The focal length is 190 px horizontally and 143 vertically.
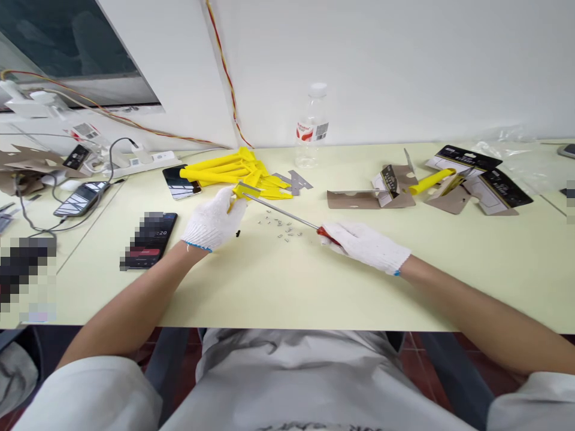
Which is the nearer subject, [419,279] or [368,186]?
[419,279]

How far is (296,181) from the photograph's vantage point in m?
0.502

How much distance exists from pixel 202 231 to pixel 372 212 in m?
0.354

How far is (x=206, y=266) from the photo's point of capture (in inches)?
13.32

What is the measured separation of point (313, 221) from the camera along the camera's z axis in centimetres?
41.4

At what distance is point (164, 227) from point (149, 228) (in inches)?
1.12

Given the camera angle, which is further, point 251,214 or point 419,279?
point 251,214

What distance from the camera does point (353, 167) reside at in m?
0.557

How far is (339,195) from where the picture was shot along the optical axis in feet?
1.570

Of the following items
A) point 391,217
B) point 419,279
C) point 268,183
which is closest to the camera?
point 419,279

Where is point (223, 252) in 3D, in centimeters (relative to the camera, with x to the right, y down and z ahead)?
(-12.7, 9.8, 36.3)

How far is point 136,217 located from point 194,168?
21.0 centimetres

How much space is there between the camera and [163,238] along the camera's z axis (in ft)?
1.221

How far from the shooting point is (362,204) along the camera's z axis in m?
0.460

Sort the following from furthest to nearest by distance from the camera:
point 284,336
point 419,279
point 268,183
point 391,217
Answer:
1. point 268,183
2. point 391,217
3. point 284,336
4. point 419,279

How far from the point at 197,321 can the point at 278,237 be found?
23.2 cm

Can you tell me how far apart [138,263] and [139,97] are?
0.644 meters

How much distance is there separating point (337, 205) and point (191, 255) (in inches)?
13.21

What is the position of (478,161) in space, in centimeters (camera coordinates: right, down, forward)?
(42.5, -16.2, 47.9)

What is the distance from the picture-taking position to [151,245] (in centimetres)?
35.7

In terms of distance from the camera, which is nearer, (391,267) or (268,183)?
(391,267)

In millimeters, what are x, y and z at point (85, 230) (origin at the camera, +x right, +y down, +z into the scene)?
(-459, 45, 385)

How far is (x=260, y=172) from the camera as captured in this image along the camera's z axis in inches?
19.38
